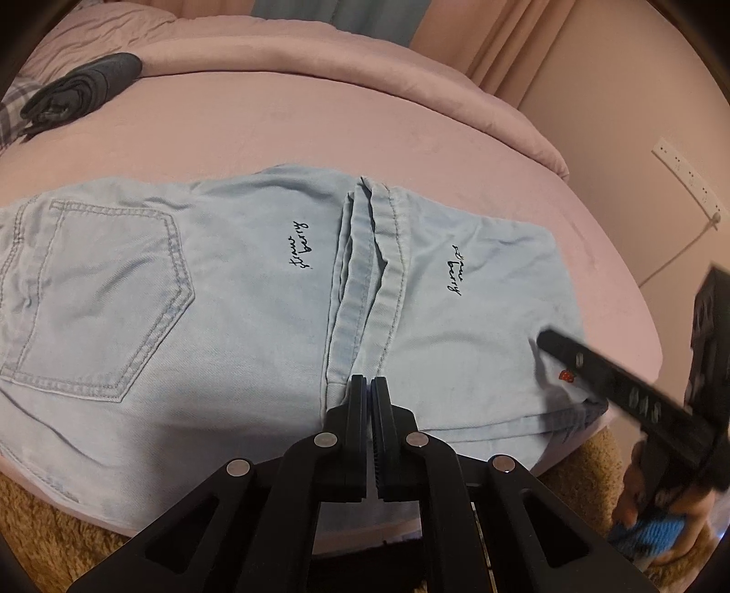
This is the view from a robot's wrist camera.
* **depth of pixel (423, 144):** 30.7 centimeters
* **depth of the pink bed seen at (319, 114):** 27.5 centimeters
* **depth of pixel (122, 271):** 8.5 centimeters
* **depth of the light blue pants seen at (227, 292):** 10.4 centimeters
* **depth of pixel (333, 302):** 12.6 centimeters
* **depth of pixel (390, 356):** 11.7 centimeters
